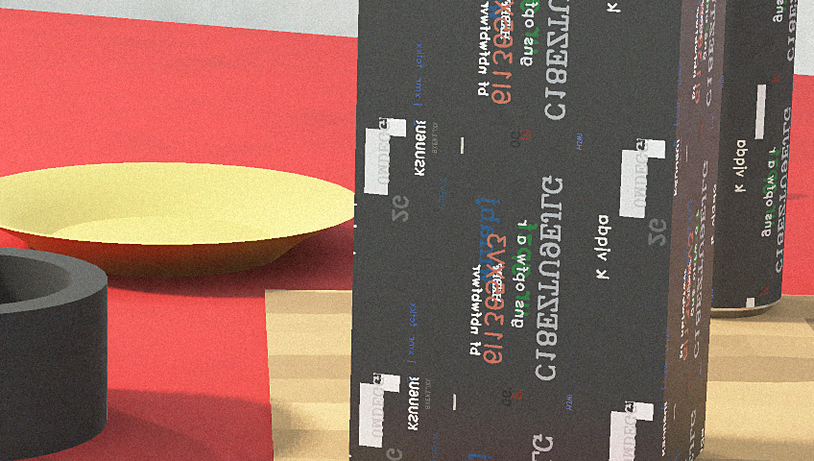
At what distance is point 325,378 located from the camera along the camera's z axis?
96.3cm

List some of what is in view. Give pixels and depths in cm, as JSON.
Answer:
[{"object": "plate", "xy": [169, 215], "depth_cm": 121.2}]

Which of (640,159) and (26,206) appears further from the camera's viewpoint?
(26,206)

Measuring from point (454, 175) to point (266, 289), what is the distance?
0.282 meters

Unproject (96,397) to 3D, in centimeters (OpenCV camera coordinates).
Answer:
(-10.1, 5.4, 89.4)

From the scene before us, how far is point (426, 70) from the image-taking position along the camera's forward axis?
0.826 meters

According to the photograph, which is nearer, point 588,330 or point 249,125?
point 588,330

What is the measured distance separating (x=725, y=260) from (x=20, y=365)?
1.018 ft

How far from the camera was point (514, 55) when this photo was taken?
81.7 cm

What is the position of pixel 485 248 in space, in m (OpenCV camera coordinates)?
(0.024, 0.005, 0.831)

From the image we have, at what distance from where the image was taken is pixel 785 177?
3.490ft

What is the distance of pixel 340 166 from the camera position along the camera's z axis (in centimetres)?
135.5

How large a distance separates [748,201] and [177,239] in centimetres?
25.6

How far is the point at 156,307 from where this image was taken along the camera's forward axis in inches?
41.97

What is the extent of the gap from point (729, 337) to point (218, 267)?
215 millimetres

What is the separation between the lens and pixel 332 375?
968 mm

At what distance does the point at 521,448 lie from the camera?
84.0 cm

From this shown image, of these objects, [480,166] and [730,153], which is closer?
[480,166]
